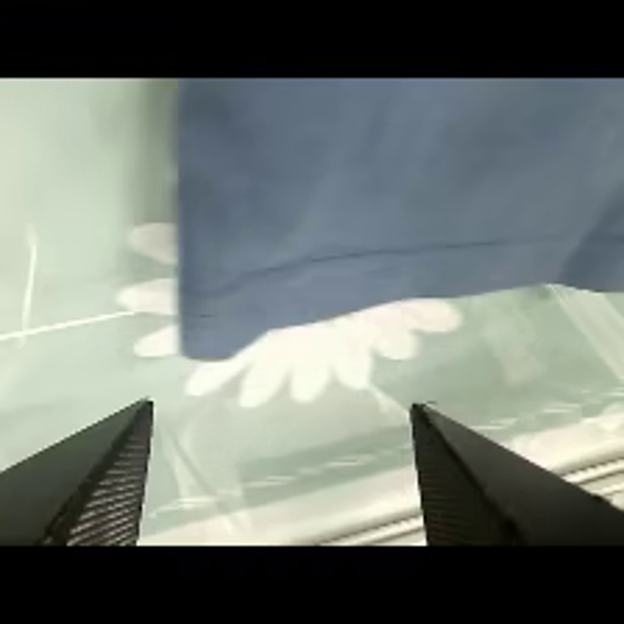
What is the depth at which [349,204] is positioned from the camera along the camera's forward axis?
18.0 cm

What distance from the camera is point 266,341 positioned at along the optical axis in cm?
21.4

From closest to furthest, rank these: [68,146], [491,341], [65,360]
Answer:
[68,146], [65,360], [491,341]

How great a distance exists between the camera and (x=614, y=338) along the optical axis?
0.925 ft

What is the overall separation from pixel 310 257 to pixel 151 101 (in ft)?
0.21

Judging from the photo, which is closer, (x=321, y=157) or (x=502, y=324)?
(x=321, y=157)

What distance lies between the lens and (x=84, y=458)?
0.300 ft

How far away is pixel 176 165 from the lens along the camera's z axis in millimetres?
157

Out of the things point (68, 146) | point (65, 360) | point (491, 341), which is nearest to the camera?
point (68, 146)

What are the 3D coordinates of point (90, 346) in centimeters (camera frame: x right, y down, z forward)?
(-5.7, 0.7, 19.2)

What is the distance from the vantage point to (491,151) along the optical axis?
0.18 metres

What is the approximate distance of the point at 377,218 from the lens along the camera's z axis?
0.19m

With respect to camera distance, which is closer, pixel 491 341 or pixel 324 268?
pixel 324 268

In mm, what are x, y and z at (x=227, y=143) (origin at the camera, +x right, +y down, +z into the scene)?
(-15, -42, 157)

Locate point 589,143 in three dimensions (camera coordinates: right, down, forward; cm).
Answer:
(8.6, -5.2, 19.3)

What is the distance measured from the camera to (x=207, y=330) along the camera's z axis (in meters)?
0.20

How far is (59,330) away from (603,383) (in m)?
0.24

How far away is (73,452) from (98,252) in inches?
3.37

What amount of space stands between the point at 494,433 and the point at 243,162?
20.7 cm

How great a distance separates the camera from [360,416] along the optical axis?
0.27m

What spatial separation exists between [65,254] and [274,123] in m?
0.06

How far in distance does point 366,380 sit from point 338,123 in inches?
4.39

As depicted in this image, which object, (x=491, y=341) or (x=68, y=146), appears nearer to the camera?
(x=68, y=146)
